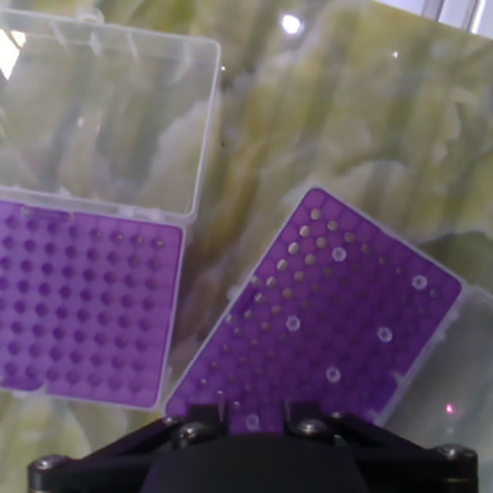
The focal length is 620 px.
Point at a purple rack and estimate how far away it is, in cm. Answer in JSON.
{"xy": [33, 299], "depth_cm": 26.7}
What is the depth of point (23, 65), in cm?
31.0
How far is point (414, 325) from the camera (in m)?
0.27
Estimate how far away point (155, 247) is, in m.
0.27
